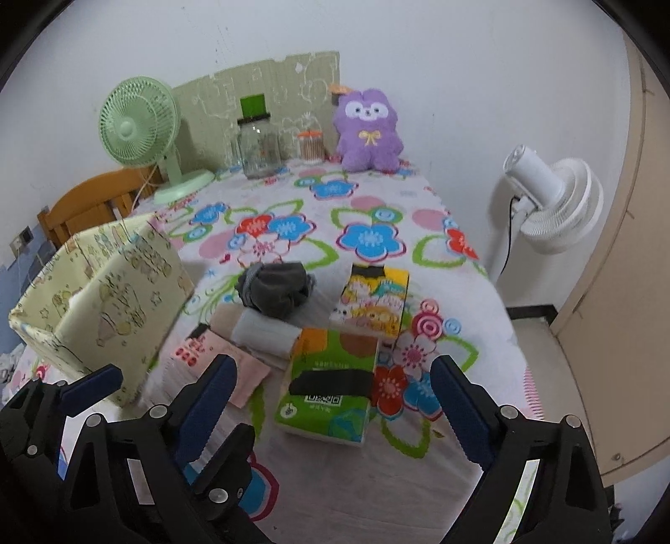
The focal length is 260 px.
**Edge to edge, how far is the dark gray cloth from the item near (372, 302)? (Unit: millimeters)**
34

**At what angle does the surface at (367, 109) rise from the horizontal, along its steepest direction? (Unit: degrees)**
34

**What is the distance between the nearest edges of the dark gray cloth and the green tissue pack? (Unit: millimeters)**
34

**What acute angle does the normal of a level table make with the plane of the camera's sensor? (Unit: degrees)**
40

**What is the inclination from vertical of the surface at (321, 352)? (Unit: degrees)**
77

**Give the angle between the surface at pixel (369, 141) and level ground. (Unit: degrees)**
60

